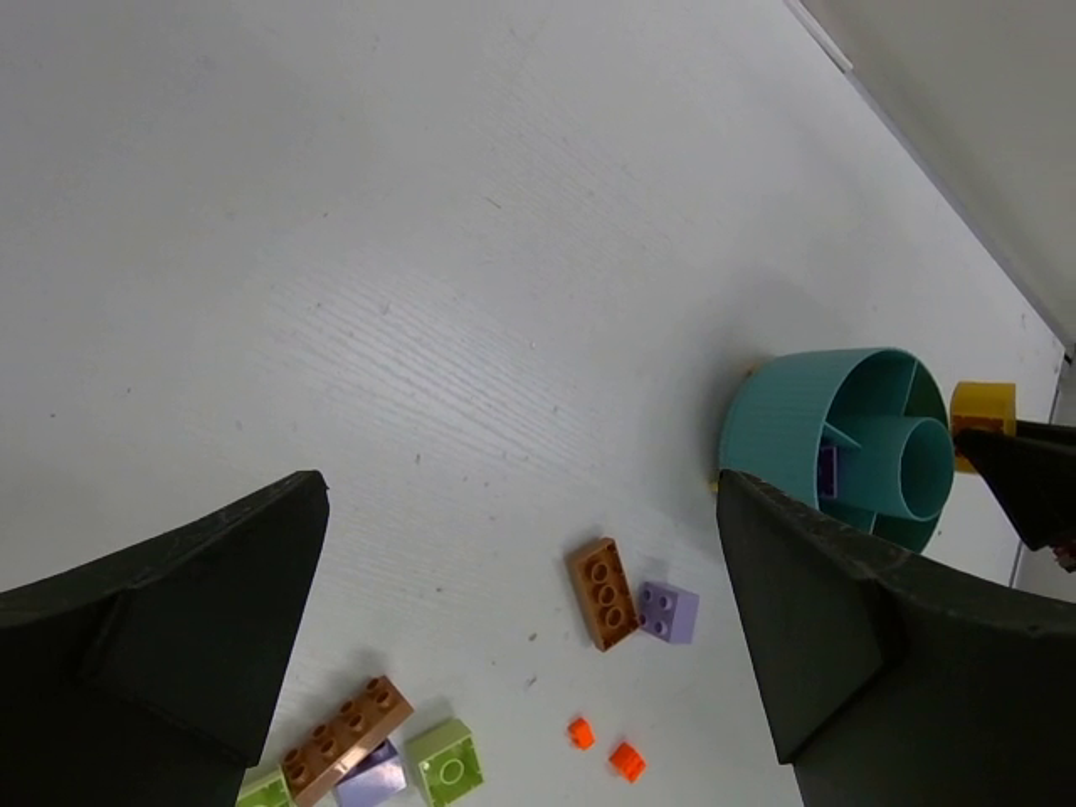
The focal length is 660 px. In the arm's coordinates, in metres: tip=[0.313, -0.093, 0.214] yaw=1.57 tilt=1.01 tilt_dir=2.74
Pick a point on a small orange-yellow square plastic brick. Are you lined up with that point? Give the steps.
Small orange-yellow square plastic brick: at (626, 757)
Where the gripper would land if it went straight down: (313, 449)
Error right in the picture ≈ 0.192 m
Error up in the picture ≈ -0.206 m
Picture right, in the arm's axes = (cos(yaw), sin(yaw)) = (cos(1.57), sin(1.57)) = (0.001, 1.000)
Picture up, in the arm's axes = (-sin(yaw), cos(yaw)) = (-1.000, 0.001)
Move = error right × picture right + error up × picture up = 0.192 × (0.001, 1.000) + (-0.206) × (-1.000, 0.001) = (0.206, 0.192) m
Target = tip + move = (0.313, -0.093) + (0.206, 0.192) = (0.519, 0.099) m
Length of the move = √(0.206² + 0.192²) = 0.282 m
Lined up (within 0.02 m)? 0.282 ≥ 0.02, so no
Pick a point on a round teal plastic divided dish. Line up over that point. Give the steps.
Round teal plastic divided dish: at (868, 402)
Where the gripper would land if it went straight down: (313, 449)
Error right in the picture ≈ 0.336 m
Error up in the picture ≈ 0.021 m
Picture right, in the arm's axes = (cos(yaw), sin(yaw)) = (cos(1.57), sin(1.57)) = (0.001, 1.000)
Picture up, in the arm's axes = (-sin(yaw), cos(yaw)) = (-1.000, 0.001)
Move = error right × picture right + error up × picture up = 0.336 × (0.001, 1.000) + 0.021 × (-1.000, 0.001) = (-0.021, 0.336) m
Target = tip + move = (0.313, -0.093) + (-0.021, 0.336) = (0.292, 0.243) m
Length of the move = √((-0.021)² + 0.336²) = 0.337 m
Already lined up (within 0.02 m)? 0.337 ≥ 0.02, so no
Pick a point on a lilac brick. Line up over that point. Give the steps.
Lilac brick: at (666, 606)
Where the gripper would land if it went straight down: (313, 449)
Error right in the picture ≈ 0.209 m
Error up in the picture ≈ -0.105 m
Picture right, in the arm's axes = (cos(yaw), sin(yaw)) = (cos(1.57), sin(1.57)) = (0.001, 1.000)
Picture up, in the arm's axes = (-sin(yaw), cos(yaw)) = (-1.000, 0.001)
Move = error right × picture right + error up × picture up = 0.209 × (0.001, 1.000) + (-0.105) × (-1.000, 0.001) = (0.105, 0.209) m
Target = tip + move = (0.313, -0.093) + (0.105, 0.209) = (0.418, 0.116) m
Length of the move = √(0.105² + 0.209²) = 0.234 m
Already lined up (within 0.02 m)? 0.234 ≥ 0.02, so no
